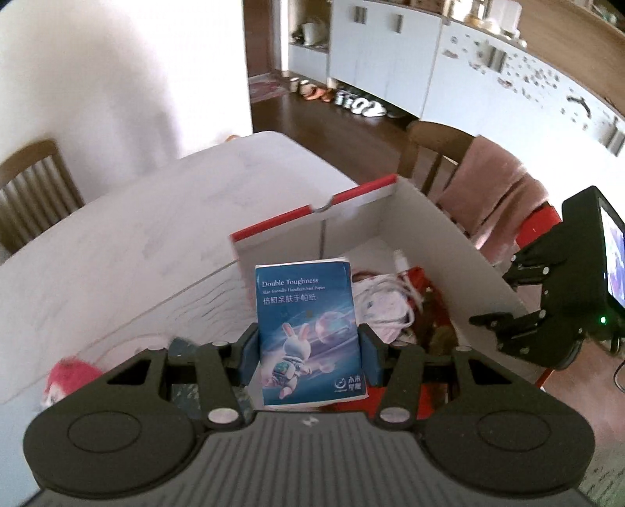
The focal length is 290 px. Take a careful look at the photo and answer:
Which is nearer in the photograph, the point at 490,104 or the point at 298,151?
the point at 298,151

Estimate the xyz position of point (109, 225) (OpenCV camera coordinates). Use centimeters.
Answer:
(-34.4, -5.8, 41.6)

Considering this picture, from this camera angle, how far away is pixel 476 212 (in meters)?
0.58

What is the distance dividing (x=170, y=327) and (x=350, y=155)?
5.817 feet

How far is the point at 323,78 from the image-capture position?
236.6 cm

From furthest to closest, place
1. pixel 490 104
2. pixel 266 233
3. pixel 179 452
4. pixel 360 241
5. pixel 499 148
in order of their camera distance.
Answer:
pixel 490 104 > pixel 499 148 > pixel 360 241 > pixel 266 233 > pixel 179 452

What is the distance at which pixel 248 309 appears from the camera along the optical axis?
0.34 m

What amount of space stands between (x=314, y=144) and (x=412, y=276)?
1809mm

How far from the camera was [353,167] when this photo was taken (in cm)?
176.9

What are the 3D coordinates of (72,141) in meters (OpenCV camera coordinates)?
(-0.916, -0.455, 0.775)

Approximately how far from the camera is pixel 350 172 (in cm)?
173.1

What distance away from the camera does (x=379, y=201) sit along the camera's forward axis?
332 mm

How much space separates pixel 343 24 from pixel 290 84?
0.85m

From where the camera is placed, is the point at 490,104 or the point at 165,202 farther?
the point at 490,104

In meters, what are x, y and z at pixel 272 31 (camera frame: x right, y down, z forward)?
(-0.389, -2.358, 2.329)

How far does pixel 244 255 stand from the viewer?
0.28 metres

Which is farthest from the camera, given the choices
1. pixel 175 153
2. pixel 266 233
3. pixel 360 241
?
pixel 175 153

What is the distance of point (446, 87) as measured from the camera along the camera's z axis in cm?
151.0

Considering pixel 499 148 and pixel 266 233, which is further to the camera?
pixel 499 148

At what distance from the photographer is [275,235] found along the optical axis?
11.38 inches

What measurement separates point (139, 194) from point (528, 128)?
1856 millimetres

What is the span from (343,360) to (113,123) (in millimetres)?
1223

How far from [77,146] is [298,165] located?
97.3 centimetres
